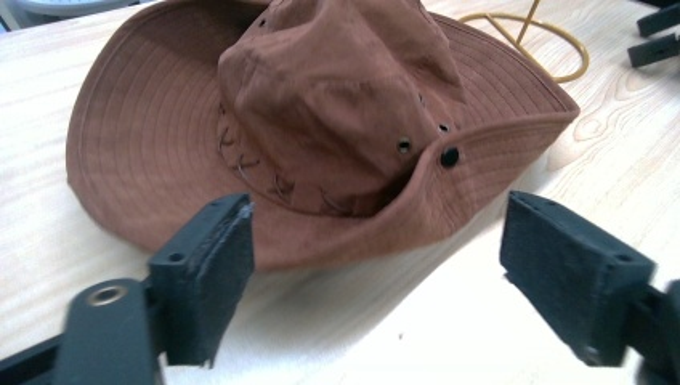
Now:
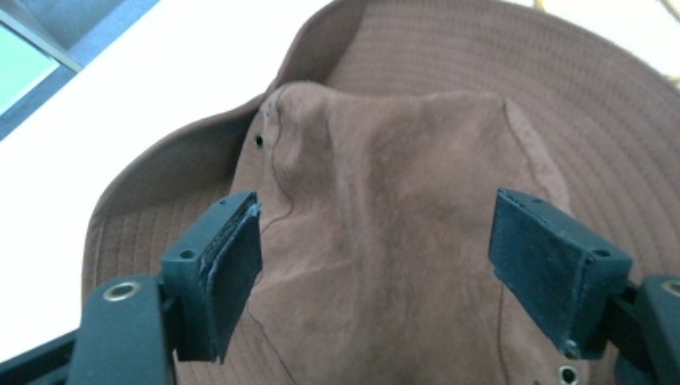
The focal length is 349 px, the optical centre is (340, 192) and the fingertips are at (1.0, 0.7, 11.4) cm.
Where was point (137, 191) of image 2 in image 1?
[162, 28]
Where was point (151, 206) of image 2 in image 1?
[166, 46]
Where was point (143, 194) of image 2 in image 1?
[165, 33]
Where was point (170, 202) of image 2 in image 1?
[180, 53]
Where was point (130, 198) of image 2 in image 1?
[156, 30]
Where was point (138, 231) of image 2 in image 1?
[149, 57]
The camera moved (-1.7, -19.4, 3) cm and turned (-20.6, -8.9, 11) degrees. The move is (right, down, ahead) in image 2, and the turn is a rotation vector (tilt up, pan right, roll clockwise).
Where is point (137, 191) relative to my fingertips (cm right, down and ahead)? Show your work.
Same point in image 1: (162, 28)
Lens distortion: small
Without the rotation = (162, 28) rotated by (20.6, 8.9, -11) degrees = (146, -97)
Parallax in y = -97 − 191 = -288 px
Pixels from centre = -97 − 192 = -289 px
Depth = (focal length × move down − pixels from centre × move ahead) / parallax = (349 × (-19.4) − (-289) × 3) / (-288) = (-6770.6 − (-867)) / (-288) = -5903.6 / (-288) = 20.5 cm
Right of the camera = (x − centre x) × depth / focal length = (137 − 340) × 20.5 / 349 = -11.9 cm
Down from the camera = (y − centre y) × depth / focal length = (191 − 192) × 20.5 / 349 = -0.1 cm
From the fingertips = (right, down, depth) − fingertips = (-11.9, -0.1, 20.5) − (1.0, 0.7, 11.4) = (-12.9, -0.8, 9.1) cm
Between the fingers? no
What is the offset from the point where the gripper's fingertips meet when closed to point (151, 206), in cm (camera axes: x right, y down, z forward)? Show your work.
Same point in image 1: (166, 46)
Lens distortion: small
Without the rotation = (166, 46) rotated by (20.6, 8.9, -11) degrees = (158, -74)
Parallax in y = -74 − 206 = -280 px
Pixels from centre = -74 − 192 = -266 px
Depth = (focal length × move down − pixels from centre × move ahead) / parallax = (349 × (-19.4) − (-266) × 3) / (-280) = (-6770.6 − (-798)) / (-280) = -5972.6 / (-280) = 21.3 cm
Right of the camera = (x − centre x) × depth / focal length = (151 − 340) × 21.3 / 349 = -11.5 cm
Down from the camera = (y − centre y) × depth / focal length = (206 − 192) × 21.3 / 349 = 0.9 cm
From the fingertips = (right, down, depth) − fingertips = (-11.5, 0.9, 21.3) − (1.0, 0.7, 11.4) = (-12.5, 0.2, 9.9) cm
Between the fingers? no
